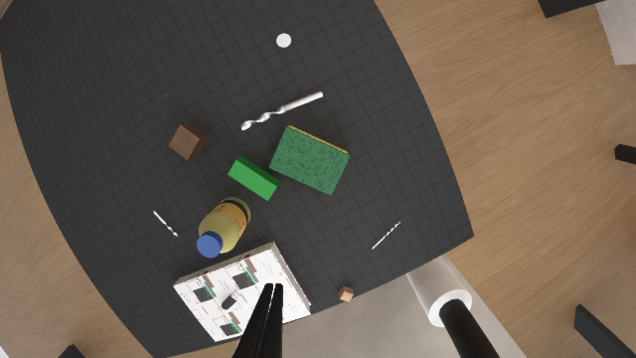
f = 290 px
sensor-to-block located at (253, 178) distance (cm):
38.4
closer one (the cube located at (188, 140), the USB stick located at (230, 300)):
cube
the bottle located at (223, 227) range from camera (cm):
33.7
farther object (the surface at (172, 353) | the sponge located at (309, 160)):
surface at (172, 353)
the surface at (280, 258) range from camera (cm):
44.2
range offset the surface at (617, 243) behind the surface at (351, 144) (cm):
75.6
